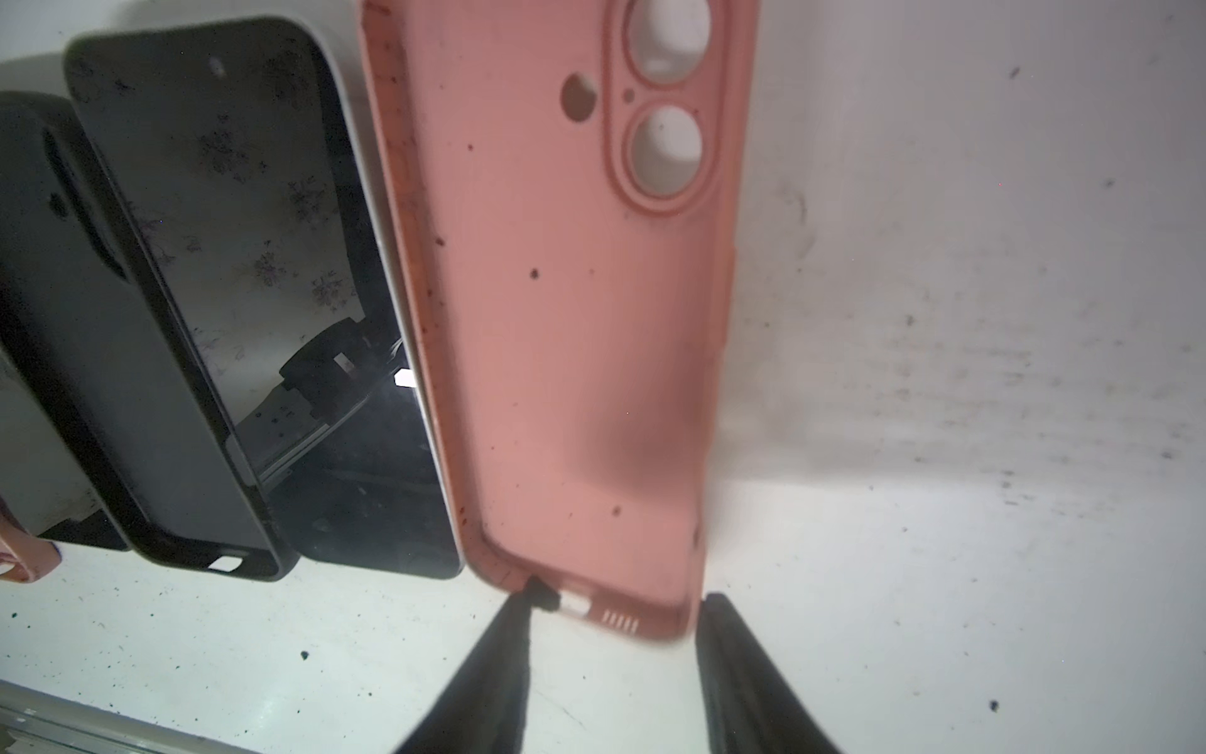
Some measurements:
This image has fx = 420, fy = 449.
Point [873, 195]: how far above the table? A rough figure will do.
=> about 0.00 meters
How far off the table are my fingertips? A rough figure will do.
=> about 0.04 meters
